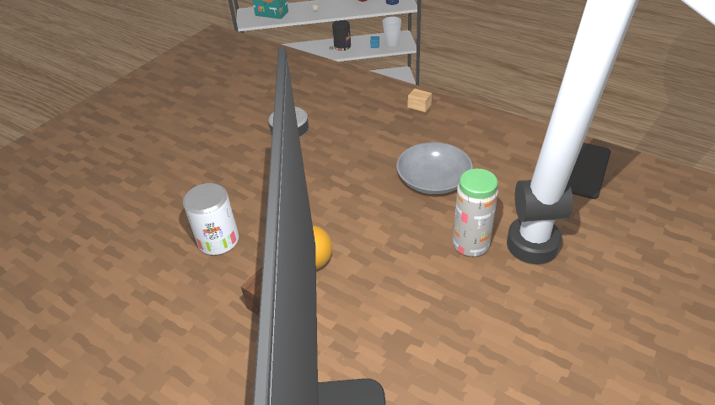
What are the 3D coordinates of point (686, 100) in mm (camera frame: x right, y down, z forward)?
(1375, -424, 2419)

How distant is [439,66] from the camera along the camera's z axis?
2.723m

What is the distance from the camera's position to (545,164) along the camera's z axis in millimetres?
829

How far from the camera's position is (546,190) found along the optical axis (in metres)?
0.863

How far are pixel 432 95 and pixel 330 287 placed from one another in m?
0.593

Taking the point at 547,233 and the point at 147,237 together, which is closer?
the point at 547,233

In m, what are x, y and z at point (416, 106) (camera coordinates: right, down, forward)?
(0.132, -0.215, 1.303)

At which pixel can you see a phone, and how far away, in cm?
[589, 170], 111.6 cm

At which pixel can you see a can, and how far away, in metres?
(211,218), 0.956 metres

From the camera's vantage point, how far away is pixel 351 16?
231.7 cm

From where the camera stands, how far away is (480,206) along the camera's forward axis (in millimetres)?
898

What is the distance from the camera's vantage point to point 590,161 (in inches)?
44.69

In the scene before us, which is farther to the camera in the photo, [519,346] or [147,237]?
[147,237]

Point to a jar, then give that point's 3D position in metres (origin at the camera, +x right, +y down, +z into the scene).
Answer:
[475,212], at (0.184, 0.015, 0.908)

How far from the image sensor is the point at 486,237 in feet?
3.130

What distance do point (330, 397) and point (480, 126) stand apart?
0.693 m

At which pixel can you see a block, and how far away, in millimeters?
[419,99], 1286 millimeters

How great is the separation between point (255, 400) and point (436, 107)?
1.064m

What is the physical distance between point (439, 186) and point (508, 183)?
132mm

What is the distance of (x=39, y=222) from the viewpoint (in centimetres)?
110.4
